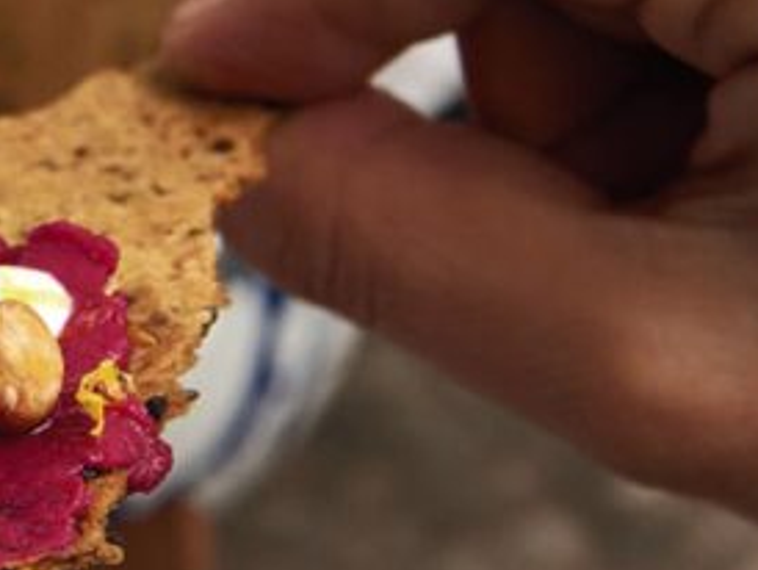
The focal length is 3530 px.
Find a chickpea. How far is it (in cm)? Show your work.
Pixel: (9, 369)
Edges: (4, 300), (12, 433)
Apparent size = √((12 - 4)² + (433 - 300)²) = 133 px
Physical size ≈ 1.3 cm
Depth = focal length × physical size / apparent size = 3530 × 1.3 / 133 = 34.5 cm
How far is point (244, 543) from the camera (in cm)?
66.9
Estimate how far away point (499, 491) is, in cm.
67.9
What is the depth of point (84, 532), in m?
0.353
